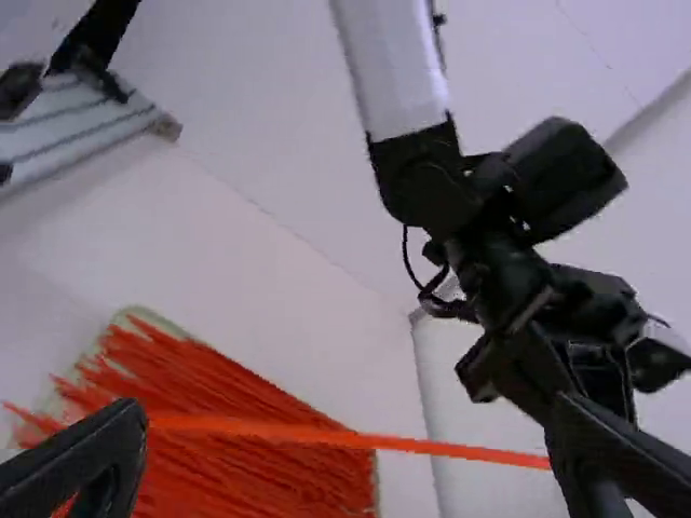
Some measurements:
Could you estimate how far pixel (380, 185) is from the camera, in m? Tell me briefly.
The distance between the lens and pixel (380, 185) is 0.281 metres.
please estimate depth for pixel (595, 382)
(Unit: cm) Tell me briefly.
Seen from the camera, pixel (595, 382) lies at a depth of 23.4 centimetres.
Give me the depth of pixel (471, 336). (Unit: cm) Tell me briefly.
From the lens, pixel (471, 336) is about 81.1 centimetres away.
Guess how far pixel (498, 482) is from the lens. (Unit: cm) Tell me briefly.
Looking through the camera, pixel (498, 482) is about 57.8 centimetres away.
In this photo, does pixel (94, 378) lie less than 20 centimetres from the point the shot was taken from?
no
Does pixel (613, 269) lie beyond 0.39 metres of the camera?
yes
